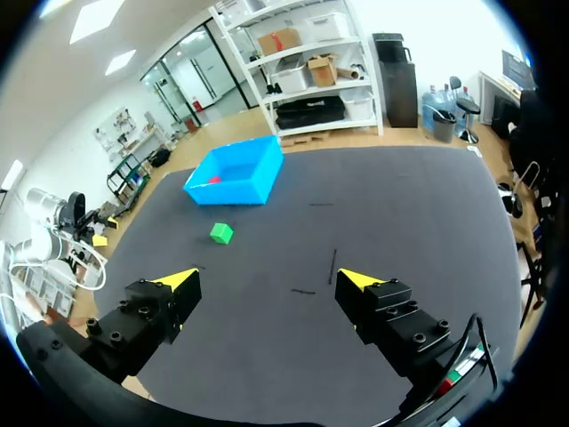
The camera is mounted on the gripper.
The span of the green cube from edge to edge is 5 centimetres.
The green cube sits 36 centimetres from the camera.
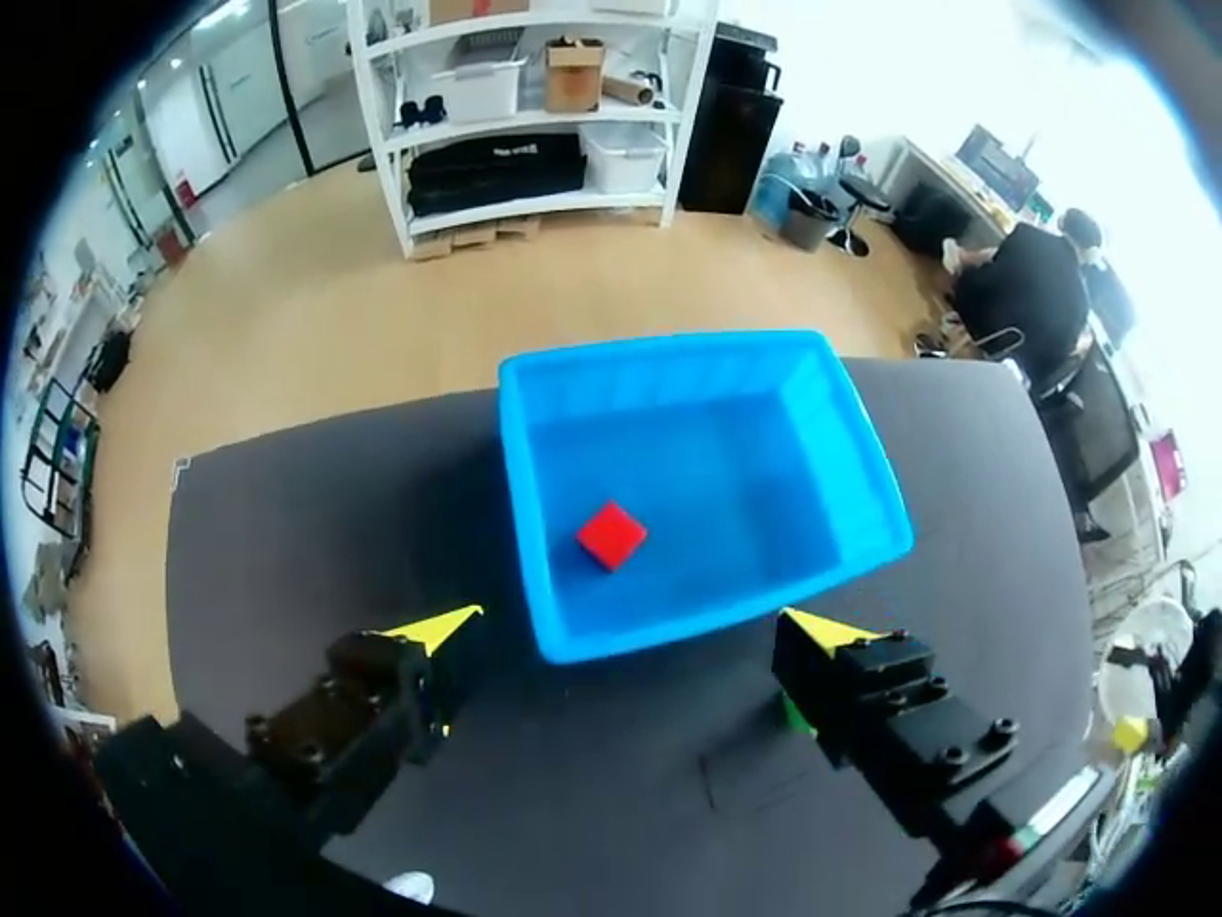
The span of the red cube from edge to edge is 3 centimetres.
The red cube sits 22 centimetres from the camera.
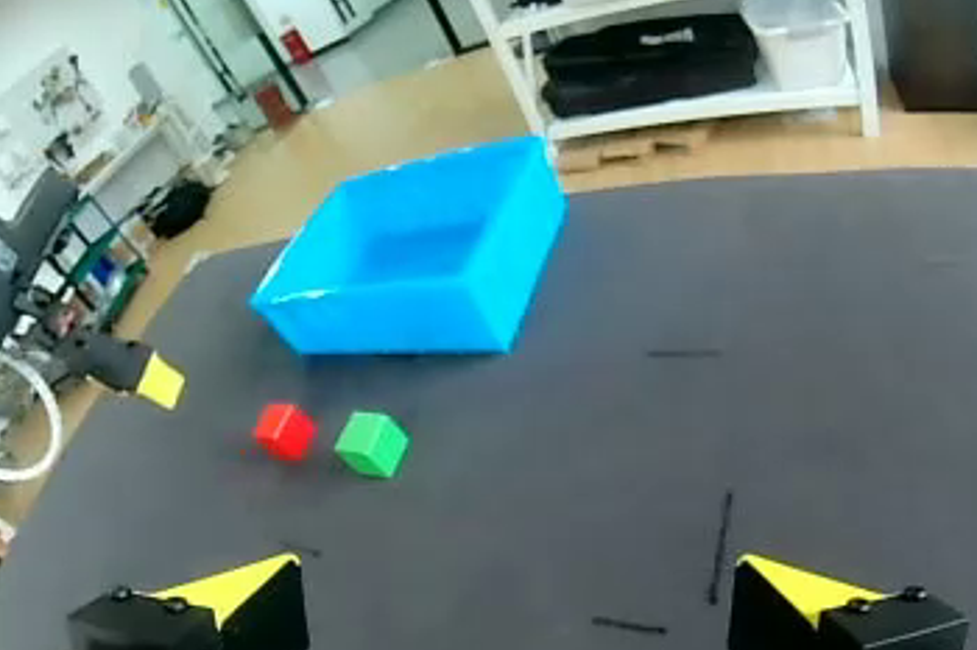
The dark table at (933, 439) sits 25 centimetres from the camera.
